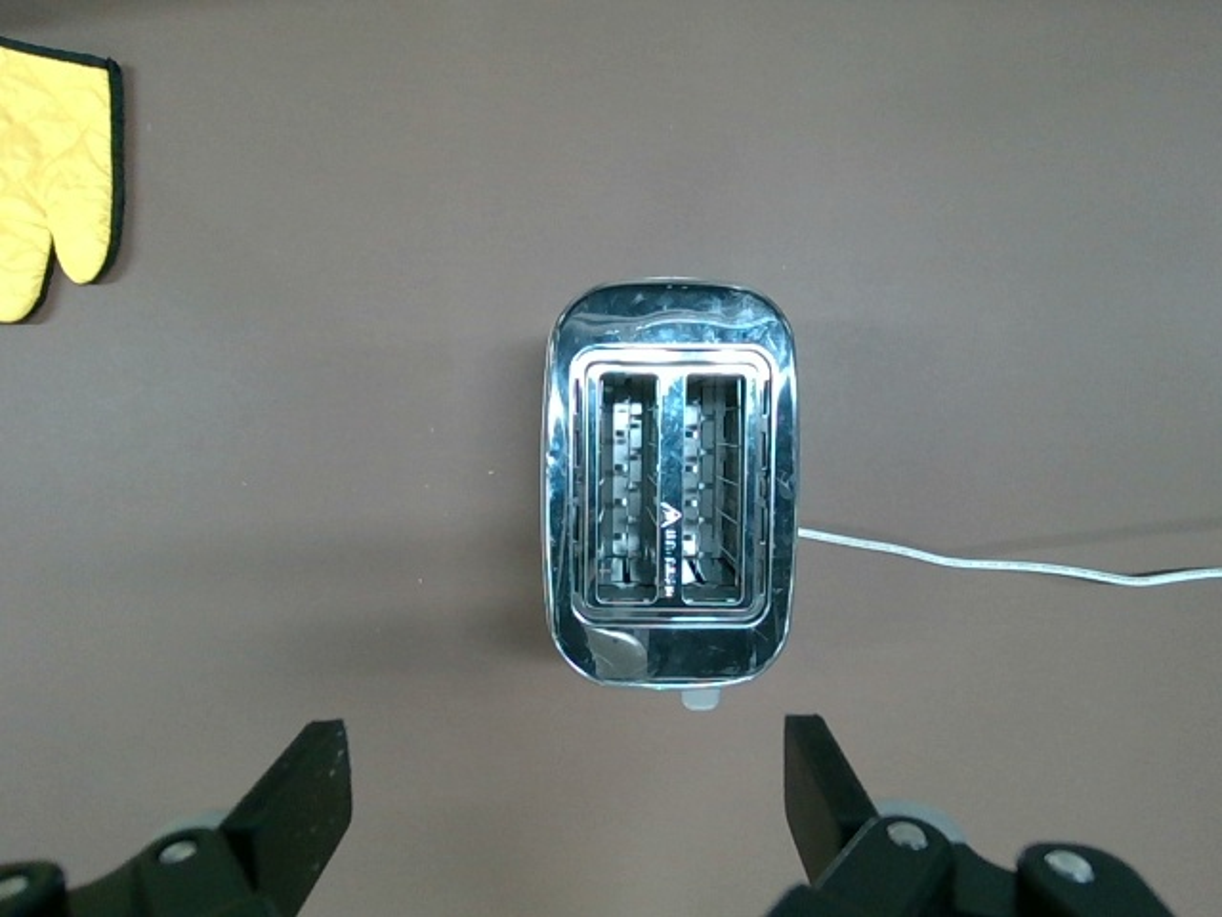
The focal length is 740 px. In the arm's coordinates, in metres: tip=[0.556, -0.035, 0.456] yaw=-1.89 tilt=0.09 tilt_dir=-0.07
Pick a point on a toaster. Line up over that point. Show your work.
Toaster: pixel (669, 488)
Where the gripper would land: (604, 544)
Offset right in the image ≈ 0.040 m
Offset up in the image ≈ 0.034 m
Image right, in the arm's axes = (cos(yaw), sin(yaw)) = (cos(-1.89), sin(-1.89)) = (-0.314, -0.949)
Image up, in the arm's axes = (-sin(yaw), cos(yaw)) = (0.949, -0.314)
Move = offset right × image right + offset up × image up = 0.040 × (-0.314, -0.949) + 0.034 × (0.949, -0.314) = (0.020, -0.049) m
Goal = tip + move = (0.556, -0.035) + (0.020, -0.049) = (0.576, -0.084) m
Length of the move = √(0.020² + (-0.049)²) = 0.053 m
Lined up before moving (within 0.02 m)? 0.053 ≥ 0.02, so no
